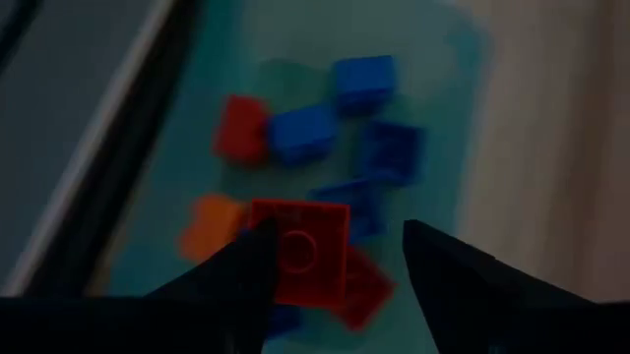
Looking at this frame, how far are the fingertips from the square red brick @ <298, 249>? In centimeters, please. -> 1.8 cm away.
